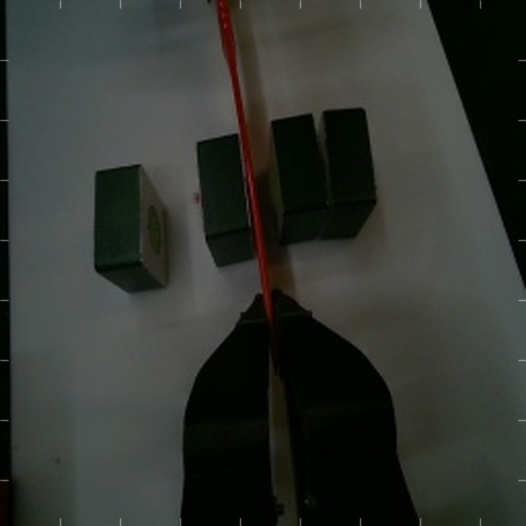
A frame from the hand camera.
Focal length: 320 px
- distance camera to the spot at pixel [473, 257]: 153 millimetres
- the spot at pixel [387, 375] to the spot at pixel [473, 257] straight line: 62 millimetres
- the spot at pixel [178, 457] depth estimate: 138 millimetres
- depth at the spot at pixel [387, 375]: 143 millimetres
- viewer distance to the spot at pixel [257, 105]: 171 millimetres
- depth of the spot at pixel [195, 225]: 158 millimetres
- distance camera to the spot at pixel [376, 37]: 183 millimetres
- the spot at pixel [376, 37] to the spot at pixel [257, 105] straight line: 78 millimetres
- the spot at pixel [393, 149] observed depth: 168 millimetres
